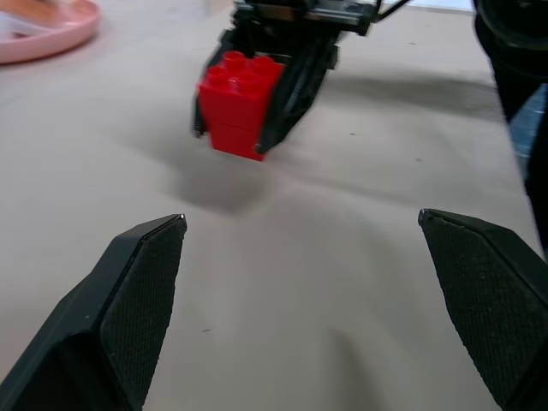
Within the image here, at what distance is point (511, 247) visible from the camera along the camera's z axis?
7.0 centimetres

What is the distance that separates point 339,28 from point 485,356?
16.1 cm

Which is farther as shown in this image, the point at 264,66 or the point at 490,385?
the point at 264,66

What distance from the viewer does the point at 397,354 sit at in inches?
4.94

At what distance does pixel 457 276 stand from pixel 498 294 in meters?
0.01

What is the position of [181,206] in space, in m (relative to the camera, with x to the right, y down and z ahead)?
(-0.052, 0.000, 0.190)

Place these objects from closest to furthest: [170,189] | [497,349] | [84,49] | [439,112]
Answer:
[497,349] < [170,189] < [439,112] < [84,49]

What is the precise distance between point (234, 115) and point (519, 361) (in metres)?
0.14

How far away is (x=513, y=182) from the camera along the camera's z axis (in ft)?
0.69

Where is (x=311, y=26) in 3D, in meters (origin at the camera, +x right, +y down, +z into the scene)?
(0.019, -0.094, 0.174)

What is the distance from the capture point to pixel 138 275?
6.9cm

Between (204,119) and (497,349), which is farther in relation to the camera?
(204,119)

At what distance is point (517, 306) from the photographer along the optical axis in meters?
0.06

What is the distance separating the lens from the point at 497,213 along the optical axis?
0.19 metres

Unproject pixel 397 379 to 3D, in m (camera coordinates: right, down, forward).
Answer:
(0.044, 0.062, 0.119)

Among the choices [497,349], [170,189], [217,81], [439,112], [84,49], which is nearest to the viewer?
[497,349]

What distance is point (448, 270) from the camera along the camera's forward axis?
8.7cm

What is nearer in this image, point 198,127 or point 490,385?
point 490,385

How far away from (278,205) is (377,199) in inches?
2.24

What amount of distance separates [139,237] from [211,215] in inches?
4.30

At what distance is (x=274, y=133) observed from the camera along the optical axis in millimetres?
156

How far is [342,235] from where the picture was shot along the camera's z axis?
0.17 m

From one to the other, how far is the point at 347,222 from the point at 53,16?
0.39m
